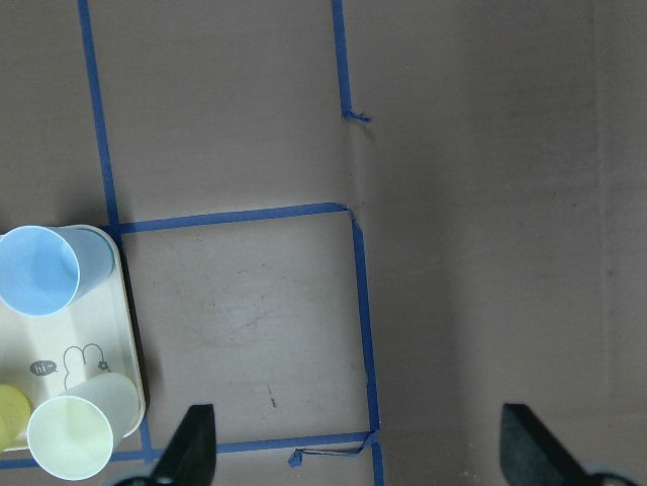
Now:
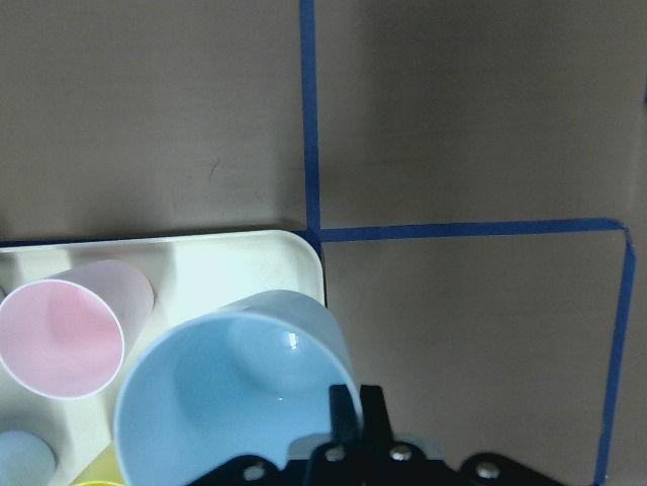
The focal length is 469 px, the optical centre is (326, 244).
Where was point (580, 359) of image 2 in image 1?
[334, 317]
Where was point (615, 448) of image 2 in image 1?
[379, 393]
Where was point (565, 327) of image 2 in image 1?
[317, 291]
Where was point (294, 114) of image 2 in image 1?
[92, 142]
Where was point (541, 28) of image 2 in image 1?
[257, 70]
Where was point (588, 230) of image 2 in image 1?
[320, 213]
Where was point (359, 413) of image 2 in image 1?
on the gripper
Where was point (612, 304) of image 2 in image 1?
[350, 270]
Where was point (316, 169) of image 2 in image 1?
[112, 179]
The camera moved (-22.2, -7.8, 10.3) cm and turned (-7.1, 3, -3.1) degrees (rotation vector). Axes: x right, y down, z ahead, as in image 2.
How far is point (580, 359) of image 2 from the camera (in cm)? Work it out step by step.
Match in image 1: (334, 317)
Lens distortion: small
Without the rotation = (334, 317) rotated by (7.1, -3, 3.1) degrees = (307, 258)
Parallax in x = 307 - 580 = -273 px
Pixels from centre = 307 - 326 = -19 px
Depth = (focal length × move right - pixels from centre × move ahead) / parallax = (469 × (-22.2) - (-19) × 10.3) / (-273) = (-10411.8 - (-195.7)) / (-273) = -10216.1 / (-273) = 37.4 cm
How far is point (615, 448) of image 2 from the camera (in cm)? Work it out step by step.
Match in image 1: (379, 393)
Lens distortion: small
Without the rotation = (379, 393) rotated by (7.1, -3, 3.1) degrees = (347, 333)
Parallax in x = 347 - 615 = -268 px
Pixels from centre = 347 - 326 = 21 px
Depth = (focal length × move right - pixels from centre × move ahead) / parallax = (469 × (-22.2) - 21 × 10.3) / (-268) = (-10411.8 - 216.3) / (-268) = -10628.1 / (-268) = 39.7 cm
